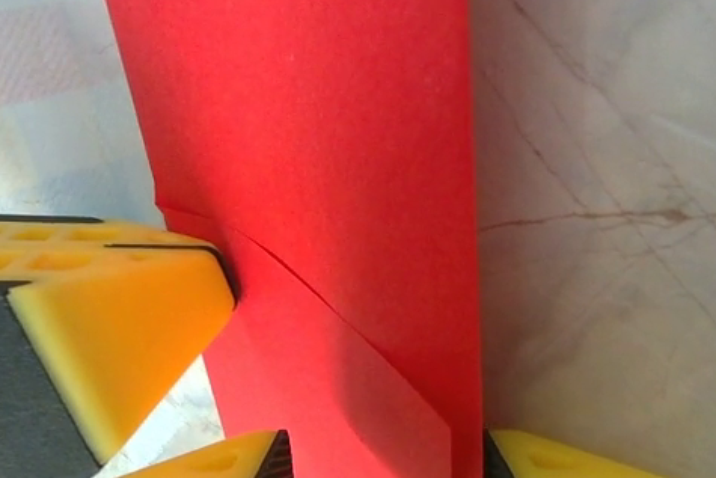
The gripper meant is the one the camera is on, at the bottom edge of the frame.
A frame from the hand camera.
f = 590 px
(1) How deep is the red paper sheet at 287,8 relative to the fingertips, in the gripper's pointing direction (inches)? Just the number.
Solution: 0.8
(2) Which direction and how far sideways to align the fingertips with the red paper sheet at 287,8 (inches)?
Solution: 0.5 left
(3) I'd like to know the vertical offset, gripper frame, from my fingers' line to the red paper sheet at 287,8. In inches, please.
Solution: 2.5 up
